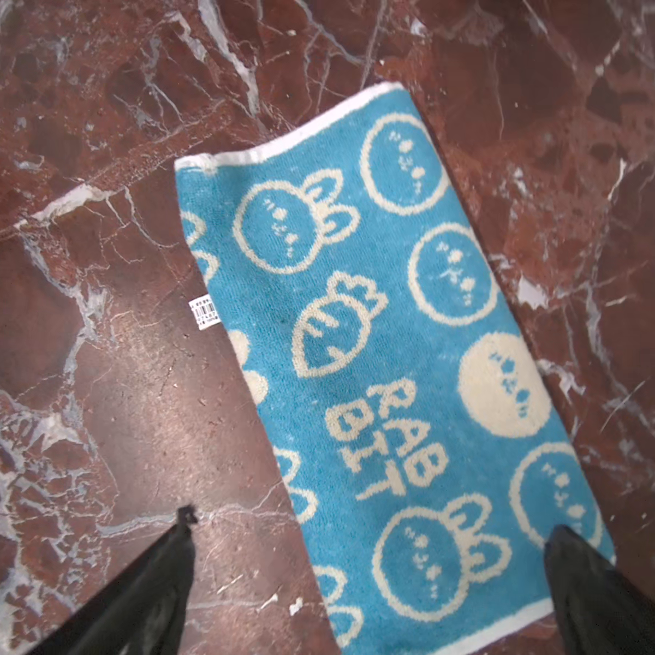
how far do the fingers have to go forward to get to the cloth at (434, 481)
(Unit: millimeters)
73 millimeters

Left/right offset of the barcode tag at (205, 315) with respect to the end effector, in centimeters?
Left: 8.7 centimeters

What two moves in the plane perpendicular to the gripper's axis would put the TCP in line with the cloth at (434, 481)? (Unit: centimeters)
Right: 3.7 centimeters; down: 6.1 centimeters

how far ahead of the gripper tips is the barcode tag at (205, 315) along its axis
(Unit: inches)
5.0 inches

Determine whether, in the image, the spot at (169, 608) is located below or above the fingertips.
Below

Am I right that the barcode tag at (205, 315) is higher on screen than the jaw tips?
Yes

